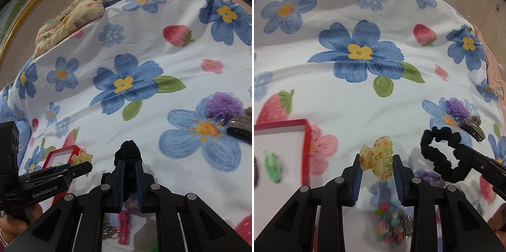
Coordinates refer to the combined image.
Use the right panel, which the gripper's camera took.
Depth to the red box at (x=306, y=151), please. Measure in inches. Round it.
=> approximately 6 in
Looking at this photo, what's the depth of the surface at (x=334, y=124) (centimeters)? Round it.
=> approximately 19 cm
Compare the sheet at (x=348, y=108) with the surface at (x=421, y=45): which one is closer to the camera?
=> the sheet at (x=348, y=108)
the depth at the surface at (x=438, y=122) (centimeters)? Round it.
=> approximately 23 cm
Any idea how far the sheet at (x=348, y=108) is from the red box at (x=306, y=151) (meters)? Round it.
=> approximately 0.11 m
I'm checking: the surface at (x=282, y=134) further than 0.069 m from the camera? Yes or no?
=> yes
